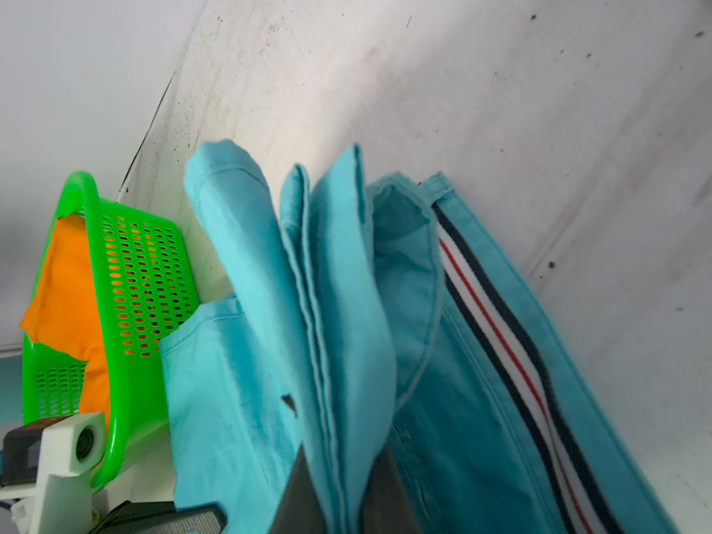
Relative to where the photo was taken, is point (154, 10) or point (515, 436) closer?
point (515, 436)

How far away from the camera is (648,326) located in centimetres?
13.1

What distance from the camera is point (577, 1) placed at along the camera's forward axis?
144 mm

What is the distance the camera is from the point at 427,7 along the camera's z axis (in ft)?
0.61

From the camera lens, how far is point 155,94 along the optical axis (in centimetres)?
40.1

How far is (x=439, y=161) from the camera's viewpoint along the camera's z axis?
182mm

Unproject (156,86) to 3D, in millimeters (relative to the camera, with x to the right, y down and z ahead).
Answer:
(-251, -212, 395)

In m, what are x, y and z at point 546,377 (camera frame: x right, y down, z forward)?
(0.083, 0.045, 0.148)

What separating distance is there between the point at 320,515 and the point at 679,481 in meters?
0.14

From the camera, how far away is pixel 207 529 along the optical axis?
8.46 inches

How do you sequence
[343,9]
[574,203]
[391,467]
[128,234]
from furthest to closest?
1. [128,234]
2. [343,9]
3. [574,203]
4. [391,467]

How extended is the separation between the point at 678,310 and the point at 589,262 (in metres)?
0.03

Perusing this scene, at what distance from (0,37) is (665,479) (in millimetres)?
566

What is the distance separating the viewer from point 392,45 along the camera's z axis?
201mm

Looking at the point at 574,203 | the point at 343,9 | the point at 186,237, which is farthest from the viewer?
the point at 186,237

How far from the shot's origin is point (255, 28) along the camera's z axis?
289 millimetres

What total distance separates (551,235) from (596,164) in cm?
3.1

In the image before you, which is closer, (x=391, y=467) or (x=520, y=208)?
(x=391, y=467)

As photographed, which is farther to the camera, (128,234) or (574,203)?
(128,234)

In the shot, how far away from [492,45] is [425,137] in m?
0.05

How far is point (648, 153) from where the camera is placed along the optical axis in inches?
5.14

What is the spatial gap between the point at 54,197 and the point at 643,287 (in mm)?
653

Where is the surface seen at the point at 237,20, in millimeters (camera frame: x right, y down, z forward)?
(-115, -223, 307)
